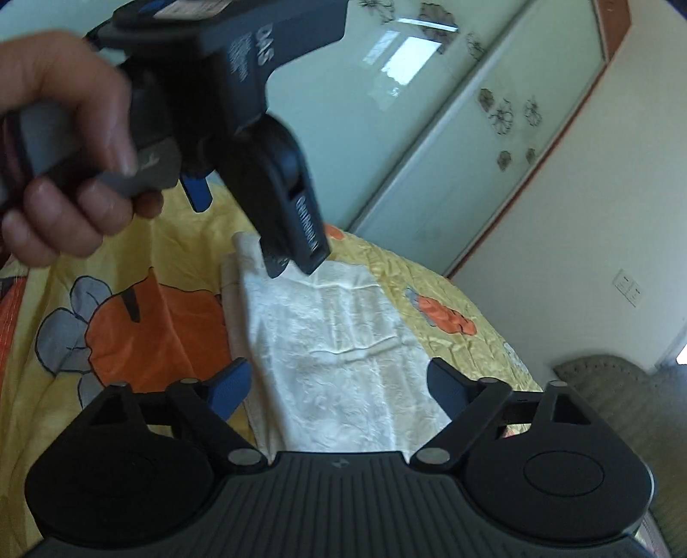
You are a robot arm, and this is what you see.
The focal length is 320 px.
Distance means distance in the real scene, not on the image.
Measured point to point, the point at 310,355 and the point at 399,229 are 1042 millimetres apart.
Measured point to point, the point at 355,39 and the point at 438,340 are 741 millimetres apart.
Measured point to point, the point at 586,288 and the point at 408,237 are 902 millimetres apart.
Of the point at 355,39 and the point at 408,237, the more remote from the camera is the point at 408,237.
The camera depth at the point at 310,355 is 223 millimetres.
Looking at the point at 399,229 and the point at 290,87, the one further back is the point at 399,229.
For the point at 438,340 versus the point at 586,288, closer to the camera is the point at 438,340.
